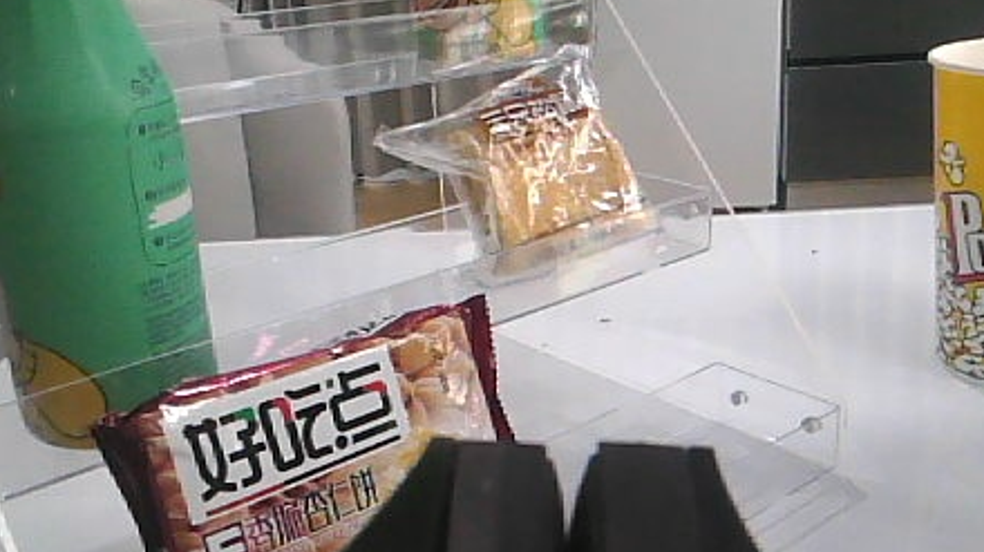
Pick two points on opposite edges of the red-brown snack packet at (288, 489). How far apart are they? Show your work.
Real size ≈ 13.1 cm
Edge pixels: (142, 540), (504, 416)
Apparent size = √((504 − 142)² + (540 − 416)²) = 383 px
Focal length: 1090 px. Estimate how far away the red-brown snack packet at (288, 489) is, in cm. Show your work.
Depth = focal length × real size ÷ apparent size = 1090 × 13.1 ÷ 383 = 37.3 cm
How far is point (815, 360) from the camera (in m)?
0.651
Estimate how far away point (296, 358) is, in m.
0.364
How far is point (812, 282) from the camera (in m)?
0.775
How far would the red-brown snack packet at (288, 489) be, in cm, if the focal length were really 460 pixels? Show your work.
Depth = focal length × real size ÷ apparent size = 460 × 13.1 ÷ 383 = 15.7 cm
